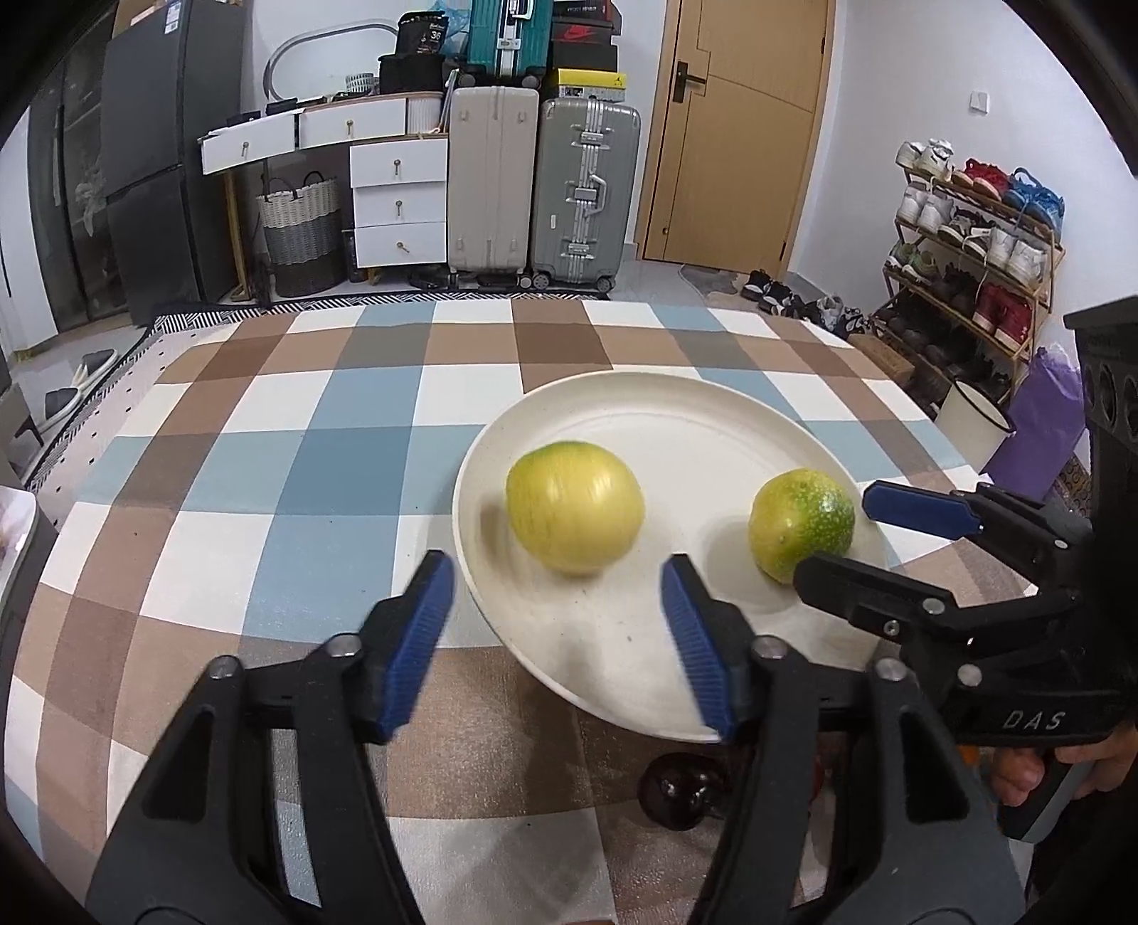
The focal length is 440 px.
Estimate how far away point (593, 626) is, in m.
0.15
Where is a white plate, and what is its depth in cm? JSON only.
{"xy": [640, 413], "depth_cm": 24.2}
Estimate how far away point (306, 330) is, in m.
0.31
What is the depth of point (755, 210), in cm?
188.3
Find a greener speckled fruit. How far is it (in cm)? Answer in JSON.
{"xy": [801, 524], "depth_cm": 14.1}
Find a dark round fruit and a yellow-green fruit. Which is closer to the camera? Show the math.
Dark round fruit: at (676, 790), depth: about 9.2 cm
Yellow-green fruit: at (574, 507), depth: about 13.7 cm
Compare the depths: 9.2 < 13.7
Closer to the camera: dark round fruit
